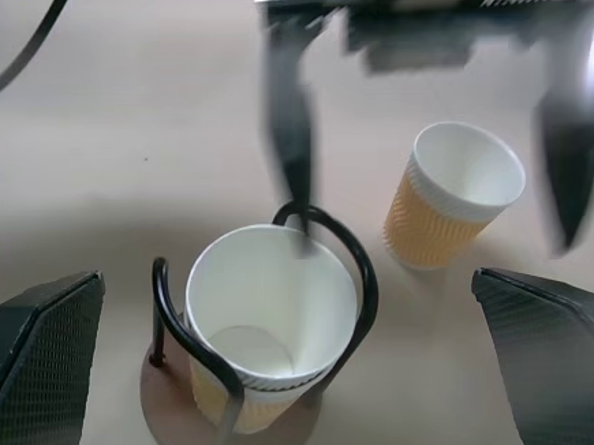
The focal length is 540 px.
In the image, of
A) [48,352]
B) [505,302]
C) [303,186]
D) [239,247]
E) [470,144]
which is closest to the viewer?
[48,352]

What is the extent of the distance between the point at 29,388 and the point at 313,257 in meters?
0.176

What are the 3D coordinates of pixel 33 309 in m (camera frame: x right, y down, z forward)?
(-0.037, 0.012, 0.072)

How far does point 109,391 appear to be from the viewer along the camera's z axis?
28.7 cm

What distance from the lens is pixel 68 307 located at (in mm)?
81

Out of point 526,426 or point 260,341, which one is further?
point 260,341

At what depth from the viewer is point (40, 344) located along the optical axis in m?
0.069

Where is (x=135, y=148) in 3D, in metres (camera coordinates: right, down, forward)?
(-0.122, -0.056, 0.398)

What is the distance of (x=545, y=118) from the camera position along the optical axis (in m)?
0.188

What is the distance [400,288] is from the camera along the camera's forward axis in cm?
37.5

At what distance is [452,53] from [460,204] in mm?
167

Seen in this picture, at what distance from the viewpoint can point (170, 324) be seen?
0.639 ft

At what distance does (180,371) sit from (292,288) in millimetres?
96

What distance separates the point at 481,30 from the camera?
7.12 inches

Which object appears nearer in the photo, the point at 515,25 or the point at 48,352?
the point at 48,352

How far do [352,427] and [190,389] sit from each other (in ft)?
0.311

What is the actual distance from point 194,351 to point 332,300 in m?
0.070

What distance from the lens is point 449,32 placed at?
181 mm

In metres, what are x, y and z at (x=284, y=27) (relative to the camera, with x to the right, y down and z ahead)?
(-0.004, -0.064, 0.178)

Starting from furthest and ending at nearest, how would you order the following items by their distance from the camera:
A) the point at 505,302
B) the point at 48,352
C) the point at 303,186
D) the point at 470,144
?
the point at 470,144 → the point at 303,186 → the point at 505,302 → the point at 48,352

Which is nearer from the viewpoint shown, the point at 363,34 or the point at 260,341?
the point at 363,34

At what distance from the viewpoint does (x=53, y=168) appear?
37.1 centimetres

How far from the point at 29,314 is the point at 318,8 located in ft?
0.462
